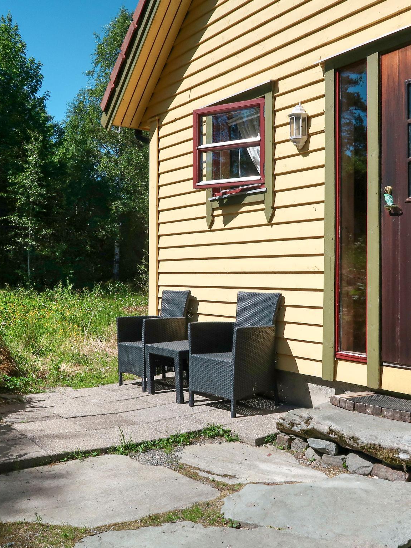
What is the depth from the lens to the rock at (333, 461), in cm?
339.3
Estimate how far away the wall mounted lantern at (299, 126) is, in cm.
460.9
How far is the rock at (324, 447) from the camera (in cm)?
348.6
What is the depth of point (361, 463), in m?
3.250
